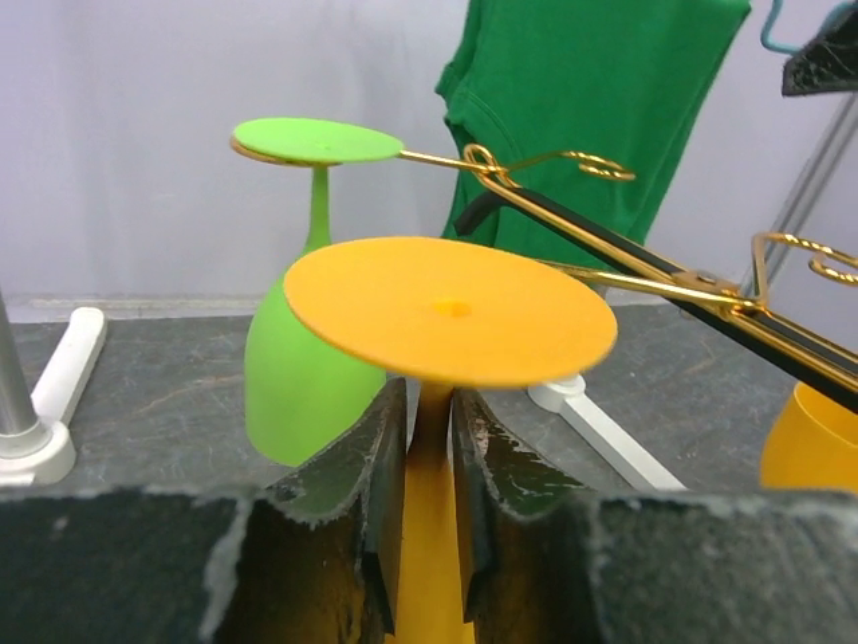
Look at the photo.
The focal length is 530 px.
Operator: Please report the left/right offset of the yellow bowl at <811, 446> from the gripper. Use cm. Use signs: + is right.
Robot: 24.2
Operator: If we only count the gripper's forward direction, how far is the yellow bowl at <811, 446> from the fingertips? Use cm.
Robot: 6.7
